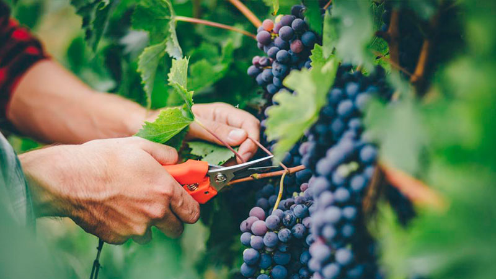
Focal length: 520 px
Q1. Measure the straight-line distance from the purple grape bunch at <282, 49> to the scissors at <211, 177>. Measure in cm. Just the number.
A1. 14.9

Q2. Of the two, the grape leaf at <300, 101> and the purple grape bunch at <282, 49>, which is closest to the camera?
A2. grape leaf

